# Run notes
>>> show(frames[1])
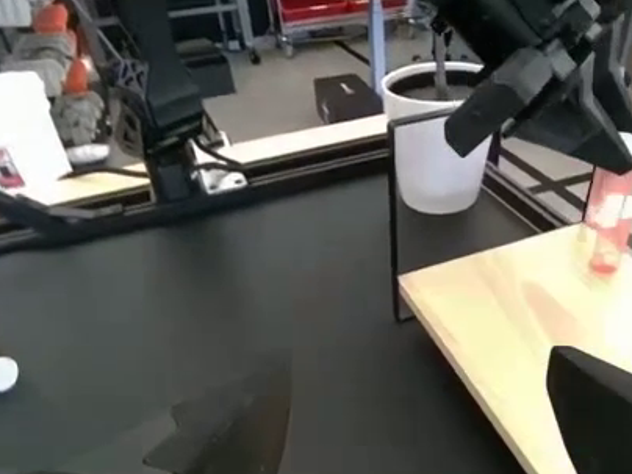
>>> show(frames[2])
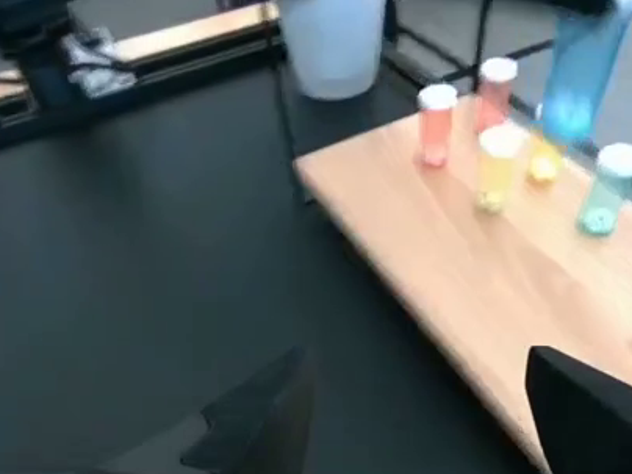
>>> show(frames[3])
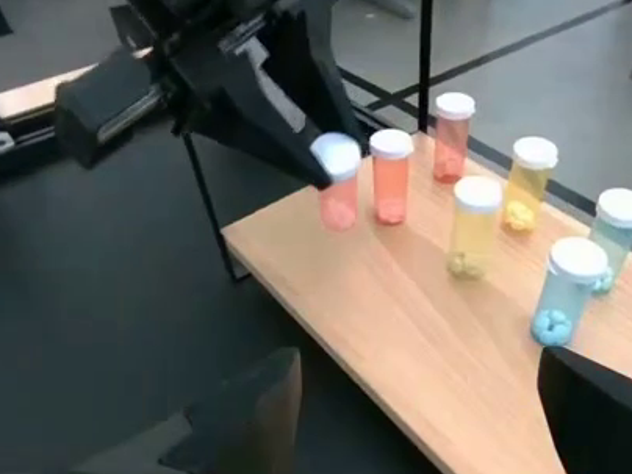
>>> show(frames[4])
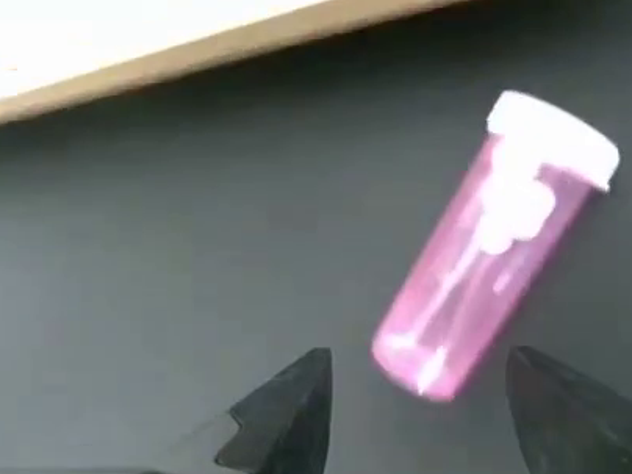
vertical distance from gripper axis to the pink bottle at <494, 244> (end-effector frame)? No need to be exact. up by 2 cm
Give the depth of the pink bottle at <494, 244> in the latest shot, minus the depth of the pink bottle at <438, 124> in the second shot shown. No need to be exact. -28 cm
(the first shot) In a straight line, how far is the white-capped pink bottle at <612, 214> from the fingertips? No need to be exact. approximately 35 cm
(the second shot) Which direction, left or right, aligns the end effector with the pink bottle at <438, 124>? right
